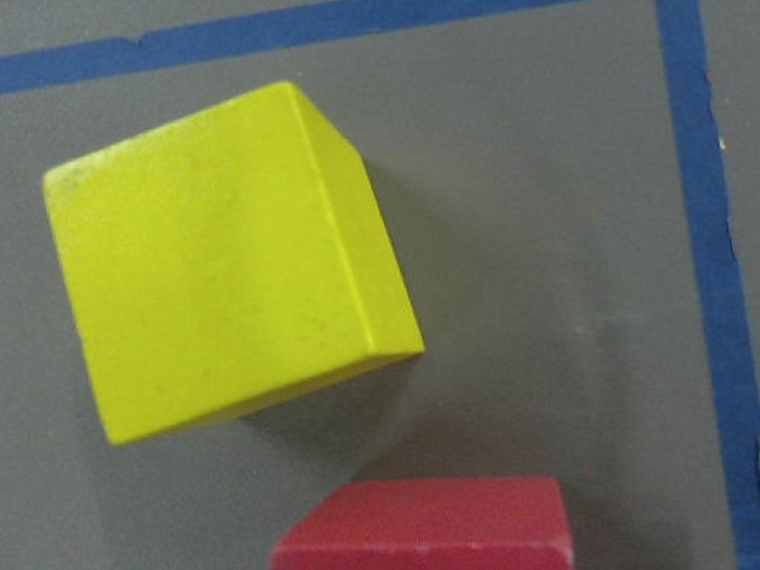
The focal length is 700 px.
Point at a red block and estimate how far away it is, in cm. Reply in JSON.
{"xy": [406, 557], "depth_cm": 11.2}
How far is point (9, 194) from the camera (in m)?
0.179
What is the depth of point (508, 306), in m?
0.164
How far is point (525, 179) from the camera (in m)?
0.166
